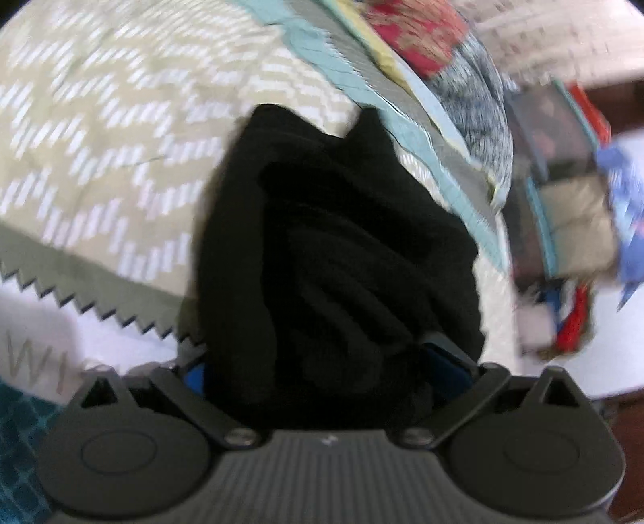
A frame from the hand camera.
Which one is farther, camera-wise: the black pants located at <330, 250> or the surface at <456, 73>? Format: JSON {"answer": "surface at <456, 73>"}
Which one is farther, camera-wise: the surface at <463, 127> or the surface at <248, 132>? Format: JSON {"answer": "surface at <463, 127>"}
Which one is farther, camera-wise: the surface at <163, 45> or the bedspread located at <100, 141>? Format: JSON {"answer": "surface at <163, 45>"}
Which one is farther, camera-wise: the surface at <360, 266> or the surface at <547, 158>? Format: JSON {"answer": "surface at <547, 158>"}
